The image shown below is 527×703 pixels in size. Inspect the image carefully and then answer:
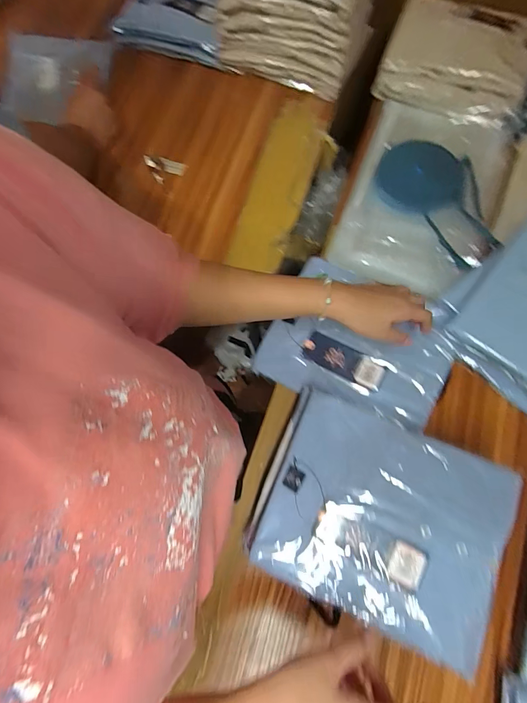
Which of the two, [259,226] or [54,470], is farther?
[259,226]

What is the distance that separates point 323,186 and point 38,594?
671 millimetres

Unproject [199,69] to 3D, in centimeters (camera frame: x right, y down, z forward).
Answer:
(-14.0, -61.1, 73.6)

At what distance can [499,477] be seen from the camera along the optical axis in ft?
1.258

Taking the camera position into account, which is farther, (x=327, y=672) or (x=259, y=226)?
(x=259, y=226)

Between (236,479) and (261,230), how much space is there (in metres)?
0.414

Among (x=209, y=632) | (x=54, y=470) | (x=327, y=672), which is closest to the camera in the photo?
(x=54, y=470)

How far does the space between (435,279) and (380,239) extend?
0.363 ft

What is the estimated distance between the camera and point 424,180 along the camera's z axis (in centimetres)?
57.6

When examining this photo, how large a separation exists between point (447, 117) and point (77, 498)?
32.09 inches

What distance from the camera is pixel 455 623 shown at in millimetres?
344

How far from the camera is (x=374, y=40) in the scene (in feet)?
2.478

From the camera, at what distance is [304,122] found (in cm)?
66.3

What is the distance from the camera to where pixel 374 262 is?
0.564 meters

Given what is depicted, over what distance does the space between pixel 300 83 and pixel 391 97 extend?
18.0cm

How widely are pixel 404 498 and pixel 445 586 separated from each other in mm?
88

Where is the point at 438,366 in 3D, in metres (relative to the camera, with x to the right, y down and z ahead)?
(0.248, 0.021, 0.480)

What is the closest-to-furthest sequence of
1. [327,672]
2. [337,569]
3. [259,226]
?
[327,672] → [337,569] → [259,226]

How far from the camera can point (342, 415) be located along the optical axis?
43.2 centimetres

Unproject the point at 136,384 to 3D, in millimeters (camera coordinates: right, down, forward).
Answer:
(-71, 18, 190)

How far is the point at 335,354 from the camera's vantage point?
1.631 ft

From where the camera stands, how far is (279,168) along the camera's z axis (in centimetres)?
62.4

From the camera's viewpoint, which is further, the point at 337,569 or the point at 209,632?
the point at 209,632
